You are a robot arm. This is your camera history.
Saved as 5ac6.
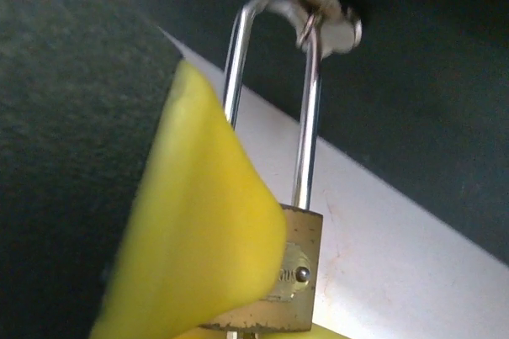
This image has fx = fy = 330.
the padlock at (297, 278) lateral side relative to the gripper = Right.
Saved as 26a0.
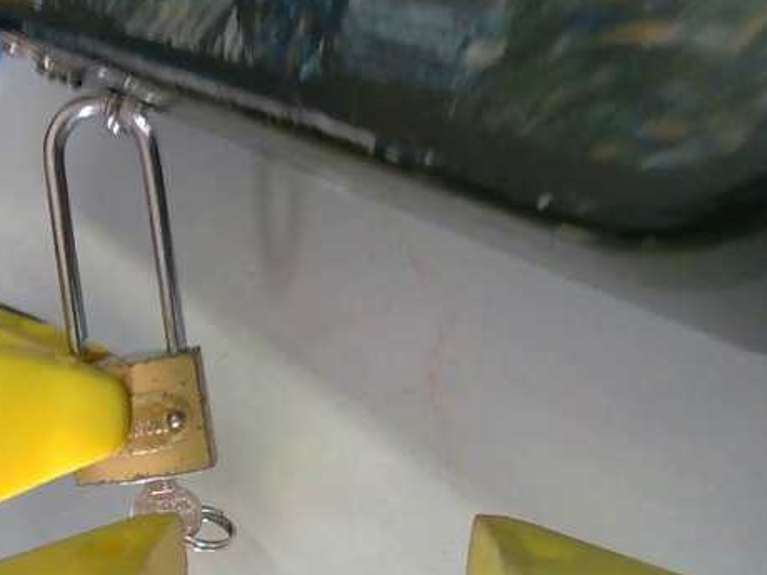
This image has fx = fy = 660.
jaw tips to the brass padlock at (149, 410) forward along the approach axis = 4.3 cm.
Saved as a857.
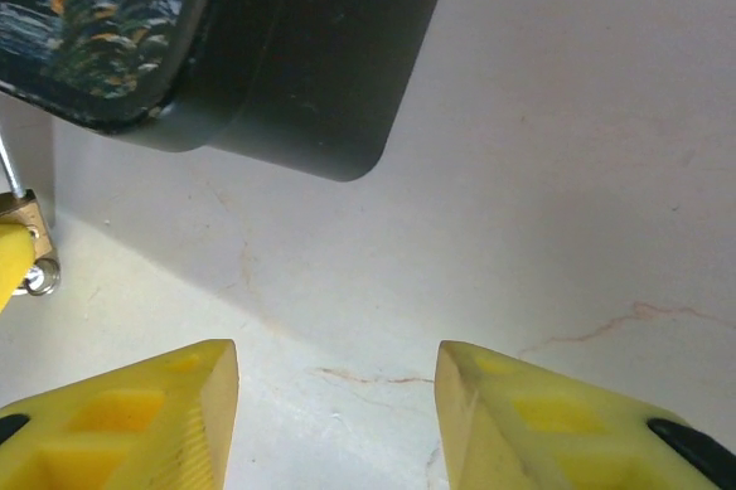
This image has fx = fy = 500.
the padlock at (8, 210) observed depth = 18.0 cm.
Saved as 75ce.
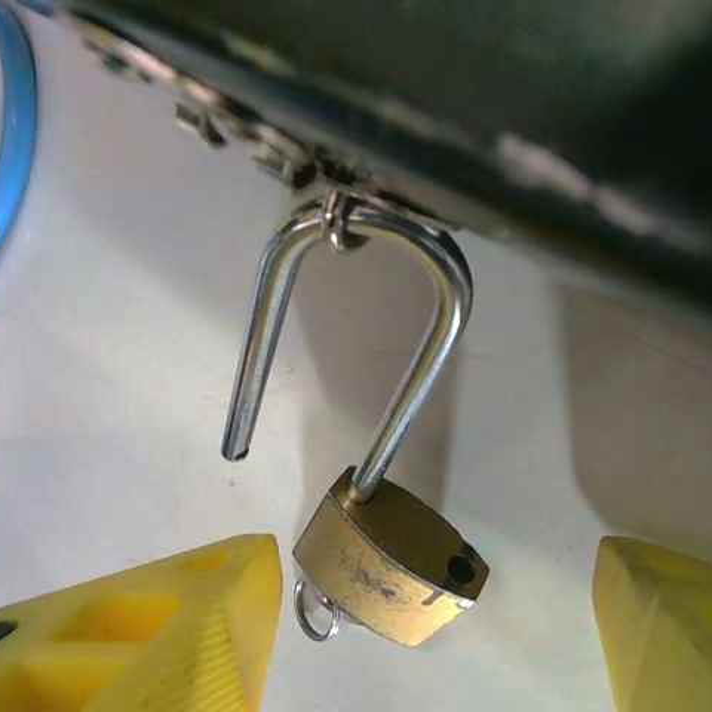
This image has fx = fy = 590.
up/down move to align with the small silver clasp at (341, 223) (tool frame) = Up by 5.8 cm.
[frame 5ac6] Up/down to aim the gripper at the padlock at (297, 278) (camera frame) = Up.
